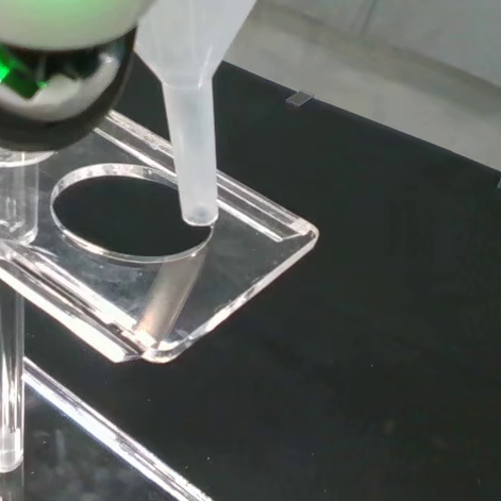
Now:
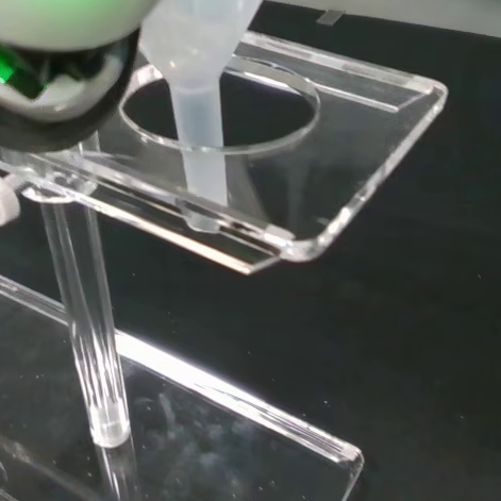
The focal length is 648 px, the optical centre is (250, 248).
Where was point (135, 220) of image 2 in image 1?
[38, 300]
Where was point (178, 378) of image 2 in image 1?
[78, 417]
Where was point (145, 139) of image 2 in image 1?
[64, 236]
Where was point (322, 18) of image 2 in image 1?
[292, 98]
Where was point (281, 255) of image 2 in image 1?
[142, 355]
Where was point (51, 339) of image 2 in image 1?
out of view
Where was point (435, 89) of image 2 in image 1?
[310, 232]
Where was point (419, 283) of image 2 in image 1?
[319, 365]
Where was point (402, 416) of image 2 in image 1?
[273, 486]
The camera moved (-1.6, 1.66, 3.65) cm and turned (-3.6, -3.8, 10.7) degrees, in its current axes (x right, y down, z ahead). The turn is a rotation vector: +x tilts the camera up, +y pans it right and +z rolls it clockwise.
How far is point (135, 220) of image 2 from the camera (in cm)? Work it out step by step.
Same point in image 1: (38, 300)
Lens distortion: small
Without the rotation = (38, 300) rotated by (3.6, 3.8, -10.7) degrees = (94, 292)
Disparity in y = 292 - 220 = 72 px
Pixels from centre = 292 - 248 = 44 px
Depth = (focal length · move down - pixels from centre · move ahead) / disparity = (648 · 1.66 - 44 · 3.65) / 72 = (1075.68 - 160.6) / 72 = 915.08 / 72 = 12.7 cm
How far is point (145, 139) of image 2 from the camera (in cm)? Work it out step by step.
Same point in image 1: (64, 236)
Lens distortion: small
Without the rotation = (64, 236) rotated by (3.6, 3.8, -10.7) degrees = (106, 226)
Disparity in y = 226 - 139 = 87 px
Pixels from centre = 226 - 248 = -22 px
Depth = (focal length · move down - pixels from centre · move ahead) / disparity = (648 · 1.66 - (-22) · 3.65) / 87 = (1075.68 - (-80.3)) / 87 = 1155.98 / 87 = 13.3 cm
